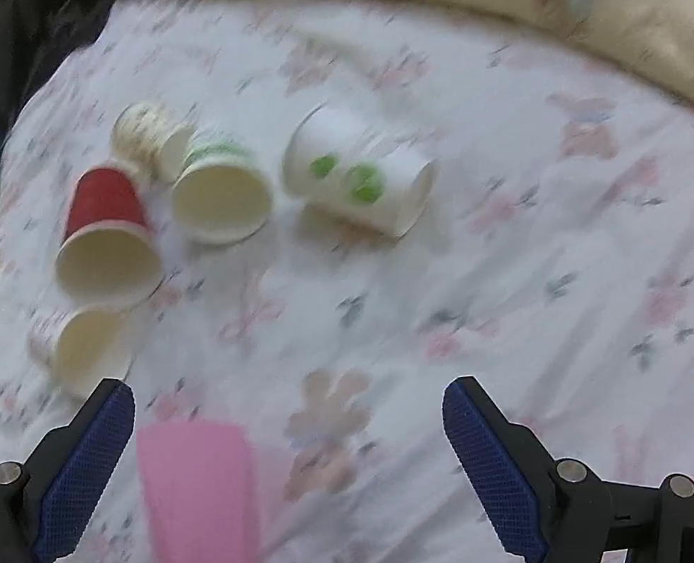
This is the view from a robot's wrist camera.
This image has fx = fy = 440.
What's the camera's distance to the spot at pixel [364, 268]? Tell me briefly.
The camera is 28.0 centimetres from the spot at pixel [364, 268].
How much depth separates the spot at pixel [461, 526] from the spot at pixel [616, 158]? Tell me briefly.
Around 5.2 centimetres deeper.
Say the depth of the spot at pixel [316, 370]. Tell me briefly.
Roughly 25.9 centimetres.
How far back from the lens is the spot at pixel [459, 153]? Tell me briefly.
About 28.8 centimetres from the camera.
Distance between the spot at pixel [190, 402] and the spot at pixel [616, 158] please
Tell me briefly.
It's about 33.3 centimetres.
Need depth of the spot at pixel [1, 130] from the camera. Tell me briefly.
It's 52.7 centimetres away.
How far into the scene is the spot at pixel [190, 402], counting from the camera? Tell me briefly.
27.6 centimetres, roughly.
